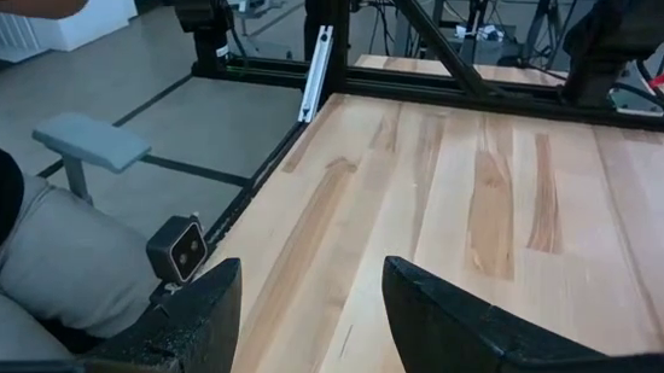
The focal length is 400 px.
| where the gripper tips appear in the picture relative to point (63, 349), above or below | above |
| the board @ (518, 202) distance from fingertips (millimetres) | 406 |
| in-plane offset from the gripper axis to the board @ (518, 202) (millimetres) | right 247 / down 83 |
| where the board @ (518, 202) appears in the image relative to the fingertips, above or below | above |
